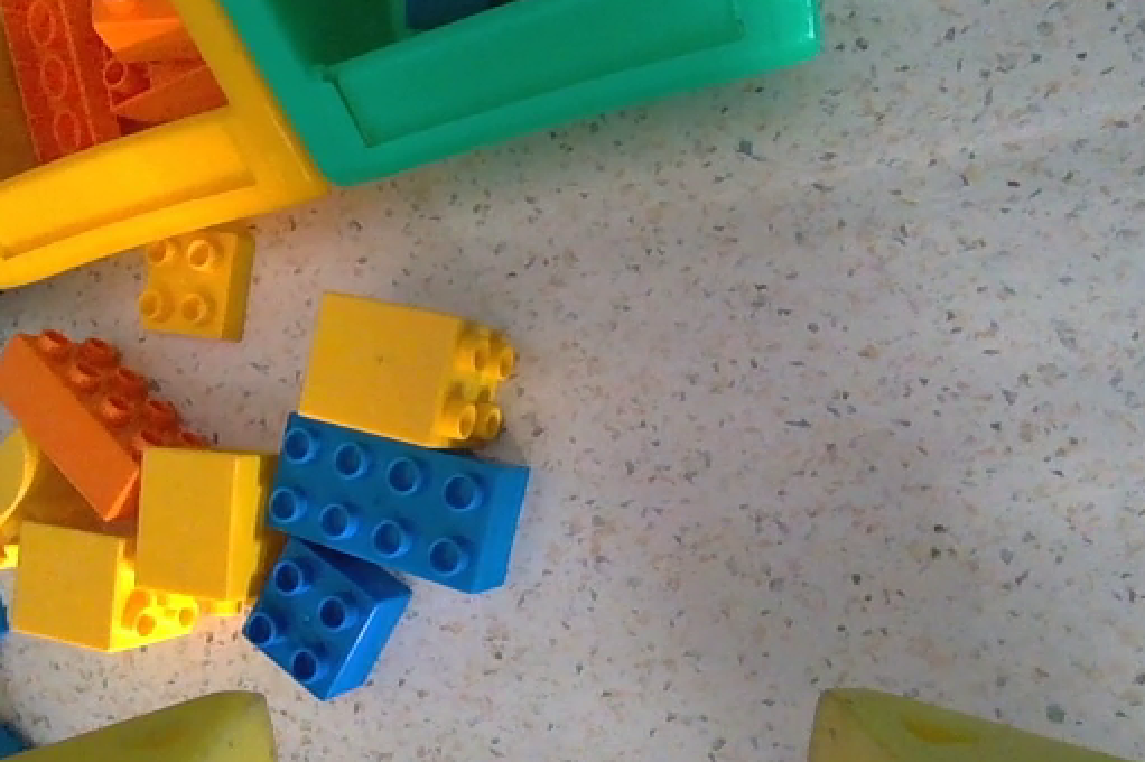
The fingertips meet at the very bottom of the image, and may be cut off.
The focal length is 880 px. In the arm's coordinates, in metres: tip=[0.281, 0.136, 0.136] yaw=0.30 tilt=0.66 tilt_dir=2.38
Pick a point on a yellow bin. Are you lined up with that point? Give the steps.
Yellow bin: at (124, 200)
Where the gripper would land, going straight down: (723, 606)
Offset right in the image ≈ -0.148 m
Offset up in the image ≈ 0.106 m
Image right, in the arm's axes = (cos(yaw), sin(yaw)) = (cos(0.30), sin(0.30)) = (0.955, 0.296)
Image up, in the arm's axes = (-sin(yaw), cos(yaw)) = (-0.296, 0.955)
Move = offset right * image right + offset up * image up = -0.148 * (0.955, 0.296) + 0.106 * (-0.296, 0.955) = (-0.173, 0.057) m
Target = tip + move = (0.281, 0.136) + (-0.173, 0.057) = (0.108, 0.193) m
Distance to move = sqrt((-0.173)^2 + 0.057^2) = 0.182 m
Lined up (within 0.02 m)? 0.182 >= 0.02, so no
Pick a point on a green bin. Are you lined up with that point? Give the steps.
Green bin: at (570, 57)
Where the gripper would land, going straight down: (723, 606)
Offset right in the image ≈ -0.022 m
Offset up in the image ≈ 0.121 m
Image right, in the arm's axes = (cos(yaw), sin(yaw)) = (cos(0.30), sin(0.30)) = (0.955, 0.296)
Image up, in the arm's axes = (-sin(yaw), cos(yaw)) = (-0.296, 0.955)
Move = offset right * image right + offset up * image up = -0.022 * (0.955, 0.296) + 0.121 * (-0.296, 0.955) = (-0.057, 0.109) m
Target = tip + move = (0.281, 0.136) + (-0.057, 0.109) = (0.224, 0.245) m
Distance to move = sqrt((-0.057)^2 + 0.109^2) = 0.123 m
Lined up (within 0.02 m)? 0.123 >= 0.02, so no
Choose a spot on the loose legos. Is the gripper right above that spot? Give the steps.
Loose legos: at (256, 514)
Where the gripper would land, going straight down: (723, 606)
Offset right in the image ≈ -0.118 m
Offset up in the image ≈ 0.023 m
Image right, in the arm's axes = (cos(yaw), sin(yaw)) = (cos(0.30), sin(0.30)) = (0.955, 0.296)
Image up, in the arm's axes = (-sin(yaw), cos(yaw)) = (-0.296, 0.955)
Move = offset right * image right + offset up * image up = -0.118 * (0.955, 0.296) + 0.023 * (-0.296, 0.955) = (-0.119, -0.013) m
Target = tip + move = (0.281, 0.136) + (-0.119, -0.013) = (0.162, 0.123) m
Distance to move = sqrt((-0.119)^2 + (-0.013)^2) = 0.120 m
Lined up (within 0.02 m)? 0.120 >= 0.02, so no
